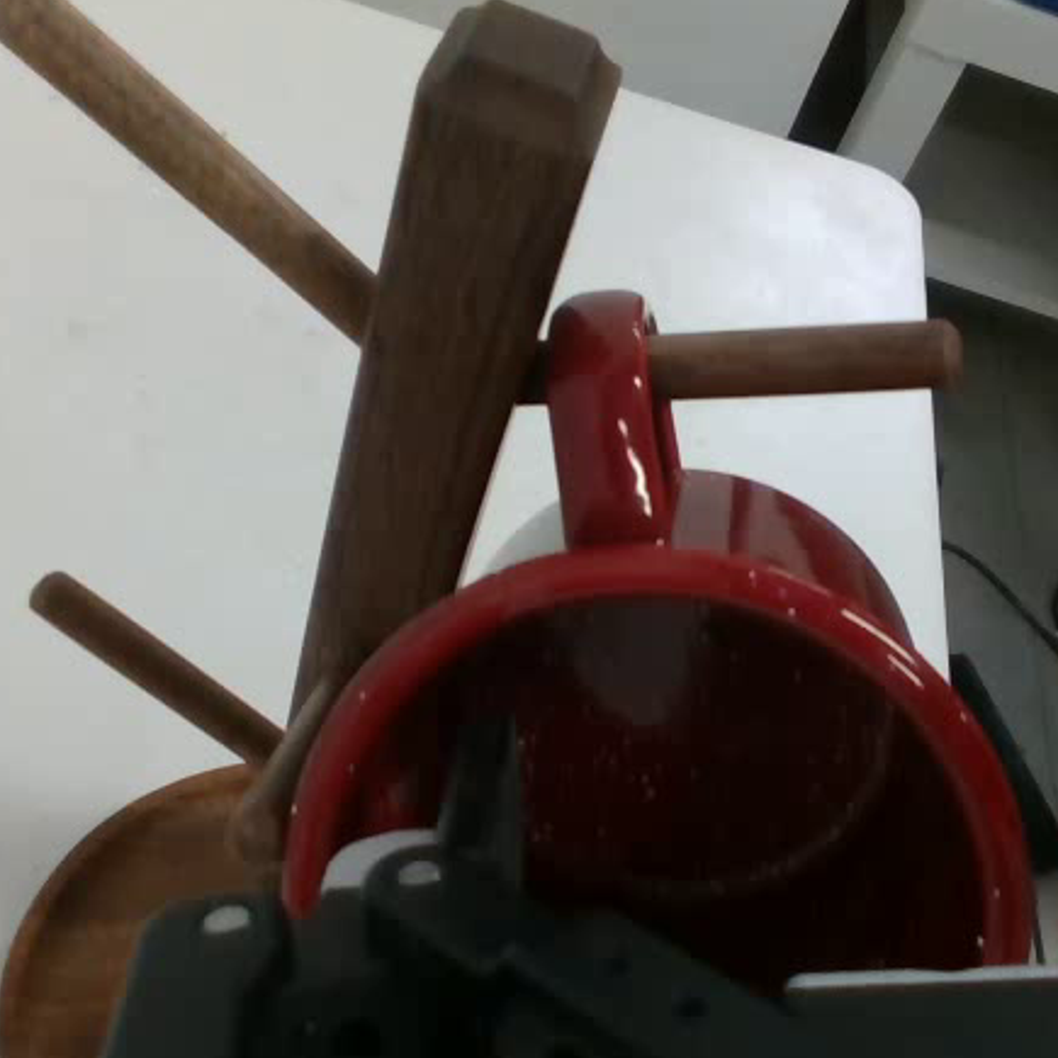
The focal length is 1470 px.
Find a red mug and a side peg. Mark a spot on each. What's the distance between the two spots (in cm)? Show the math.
Red mug: at (791, 713), depth: about 25.9 cm
Side peg: at (801, 363), depth: about 20.0 cm
Gap in the image plane: about 5.4 cm
Depth gap = 25.9 - 20.0 = 5.9 cm
Total distance = sqrt(gap in the image plane^2 + depth gap^2) = sqrt(5.4^2 + 5.9^2) = 8.0 cm
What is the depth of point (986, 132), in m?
1.388
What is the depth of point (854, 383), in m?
0.200
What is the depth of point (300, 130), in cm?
63.1
